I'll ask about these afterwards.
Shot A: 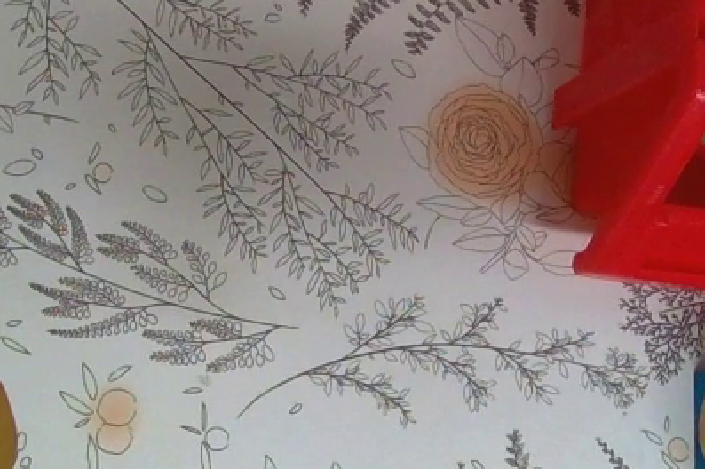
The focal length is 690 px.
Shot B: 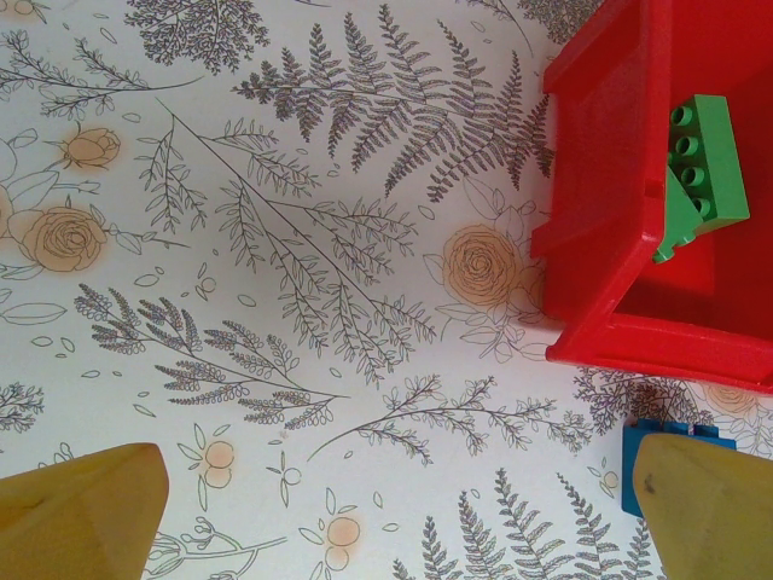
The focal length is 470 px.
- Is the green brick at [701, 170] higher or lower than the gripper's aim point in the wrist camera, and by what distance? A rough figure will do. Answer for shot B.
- Up 3 centimeters
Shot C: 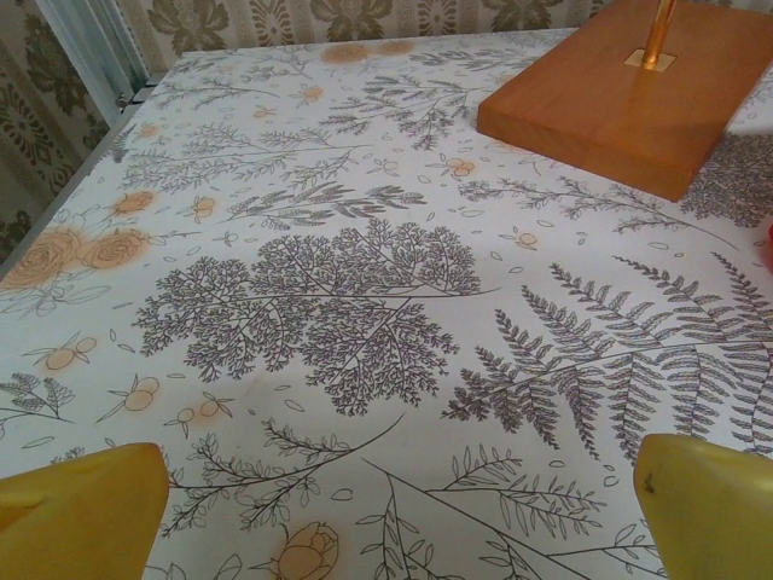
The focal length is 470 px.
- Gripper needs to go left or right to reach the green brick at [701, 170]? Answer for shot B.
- Right
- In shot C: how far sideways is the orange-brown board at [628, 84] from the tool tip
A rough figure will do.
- Right 14 centimeters
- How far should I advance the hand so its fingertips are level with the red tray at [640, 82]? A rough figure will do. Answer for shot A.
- 10 centimeters
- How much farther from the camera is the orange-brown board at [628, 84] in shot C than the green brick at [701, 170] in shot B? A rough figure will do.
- 6 centimeters
